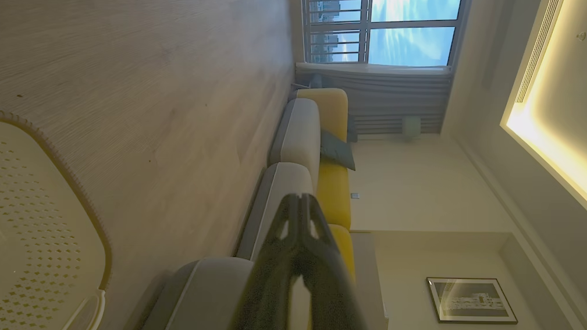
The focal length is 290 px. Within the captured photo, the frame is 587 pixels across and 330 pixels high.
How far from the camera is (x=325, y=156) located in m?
3.03

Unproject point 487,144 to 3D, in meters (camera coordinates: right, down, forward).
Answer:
(2.421, -0.263, 3.407)

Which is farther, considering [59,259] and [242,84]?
[242,84]

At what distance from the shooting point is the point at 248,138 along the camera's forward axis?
1.74 metres

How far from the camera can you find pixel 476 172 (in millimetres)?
3322

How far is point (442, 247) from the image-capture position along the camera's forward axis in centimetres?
270.5

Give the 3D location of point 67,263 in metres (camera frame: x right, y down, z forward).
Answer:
(-0.351, 0.154, 0.442)

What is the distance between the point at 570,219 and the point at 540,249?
36.2 centimetres

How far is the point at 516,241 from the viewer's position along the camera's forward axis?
2.47 m

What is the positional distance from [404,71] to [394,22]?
2.528 feet

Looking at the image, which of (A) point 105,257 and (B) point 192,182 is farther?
(B) point 192,182

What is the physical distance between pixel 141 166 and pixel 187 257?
15.63 inches

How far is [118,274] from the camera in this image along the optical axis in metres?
0.67

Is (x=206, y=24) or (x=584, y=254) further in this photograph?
(x=584, y=254)

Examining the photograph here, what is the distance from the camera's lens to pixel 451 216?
2.76 m

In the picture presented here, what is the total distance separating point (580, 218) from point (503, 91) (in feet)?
5.84

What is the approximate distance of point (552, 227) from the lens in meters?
2.34
